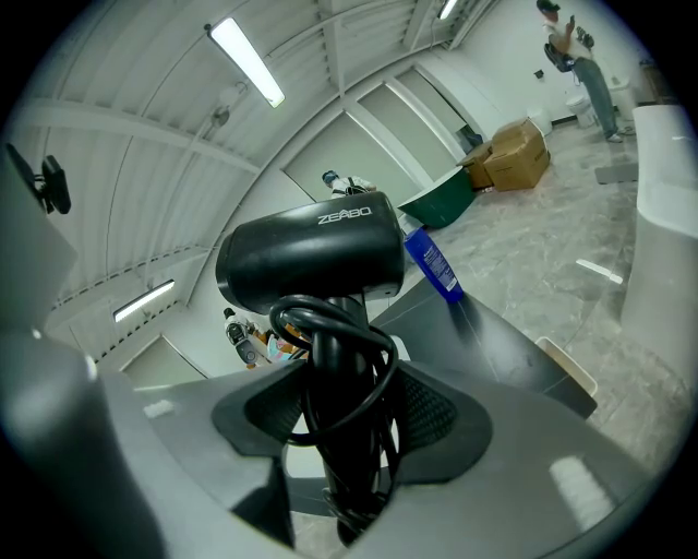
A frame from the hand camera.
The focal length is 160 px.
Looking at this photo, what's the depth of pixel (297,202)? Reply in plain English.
Around 2.85 meters.
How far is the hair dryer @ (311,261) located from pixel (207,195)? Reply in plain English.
Estimated: 3.20 meters.
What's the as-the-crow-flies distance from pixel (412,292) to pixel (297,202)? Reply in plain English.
Close to 3.00 meters.
